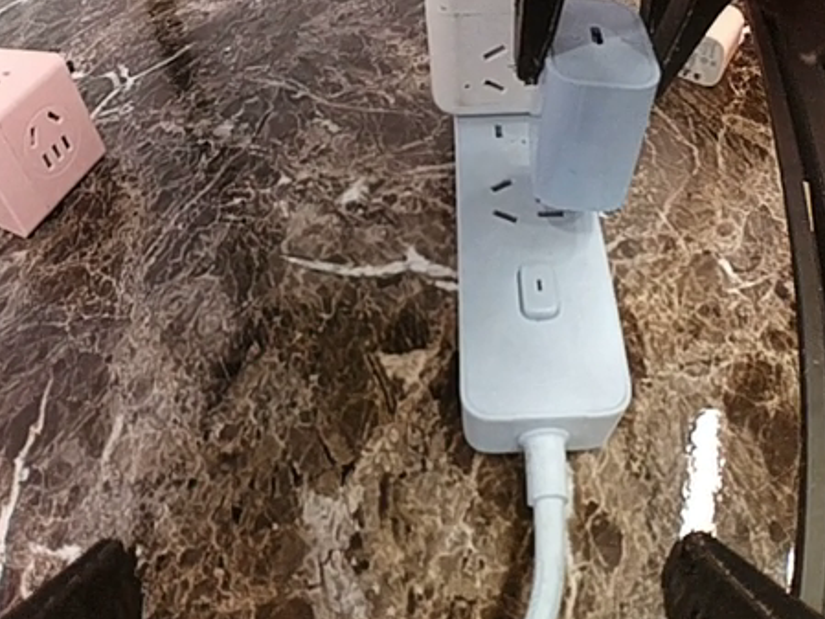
### To push the power strip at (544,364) off the nearer of the photo's left and right edges, which side of it do I poke, right or left?
Left.

### To back away from the power strip, should the gripper move toward the right or left side of the image?
Left.

### Which direction, right or left, in the camera's frame, would you tell someone to slide the pink cube socket so it sits level with the gripper side to side?
Right.

### A scan reads the image's pixels row by row starting from the top. Which does it reach first, the pink cube socket or the power strip?
The pink cube socket.

